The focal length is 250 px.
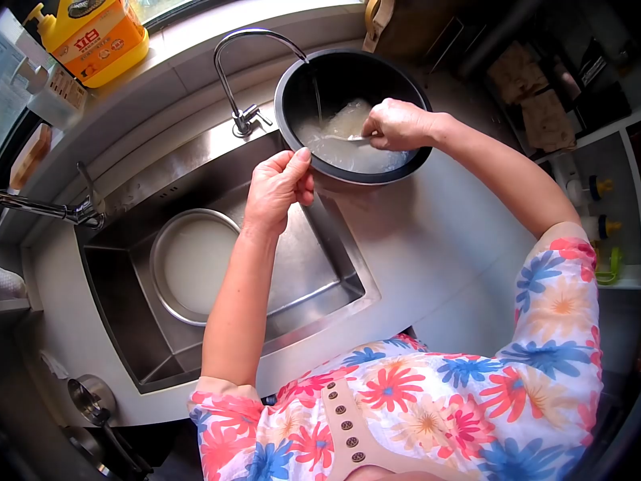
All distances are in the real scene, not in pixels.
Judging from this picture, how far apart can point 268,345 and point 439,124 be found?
43.6cm

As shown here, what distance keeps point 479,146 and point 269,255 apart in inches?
10.62

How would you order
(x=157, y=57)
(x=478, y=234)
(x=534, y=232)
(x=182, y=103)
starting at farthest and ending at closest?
(x=478, y=234) > (x=182, y=103) > (x=157, y=57) > (x=534, y=232)

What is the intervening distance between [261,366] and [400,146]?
432 mm

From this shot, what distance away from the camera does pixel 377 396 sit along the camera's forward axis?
0.218 metres

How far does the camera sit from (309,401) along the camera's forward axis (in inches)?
9.85

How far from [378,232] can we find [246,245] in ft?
0.868

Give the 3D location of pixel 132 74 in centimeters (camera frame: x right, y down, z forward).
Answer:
(-32.3, -28.6, 25.7)

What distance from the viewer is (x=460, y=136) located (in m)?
0.222

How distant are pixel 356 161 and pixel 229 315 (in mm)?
296

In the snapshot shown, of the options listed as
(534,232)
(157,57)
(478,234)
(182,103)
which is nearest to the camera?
(534,232)

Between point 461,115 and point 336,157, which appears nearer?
point 336,157

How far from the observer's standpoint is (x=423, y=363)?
22.6 cm

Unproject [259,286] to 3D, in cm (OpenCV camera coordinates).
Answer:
(-7.1, 5.4, 27.7)

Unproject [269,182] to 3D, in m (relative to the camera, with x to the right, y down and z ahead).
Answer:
(-0.057, -0.064, 0.265)

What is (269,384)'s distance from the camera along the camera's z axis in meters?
0.405

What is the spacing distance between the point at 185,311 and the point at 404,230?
0.525m

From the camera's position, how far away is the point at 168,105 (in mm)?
361

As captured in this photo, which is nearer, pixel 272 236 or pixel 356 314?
pixel 272 236

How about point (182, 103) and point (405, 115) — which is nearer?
point (405, 115)

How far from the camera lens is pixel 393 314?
445 millimetres

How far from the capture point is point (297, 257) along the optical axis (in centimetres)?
62.1

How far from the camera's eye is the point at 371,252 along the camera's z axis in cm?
44.6
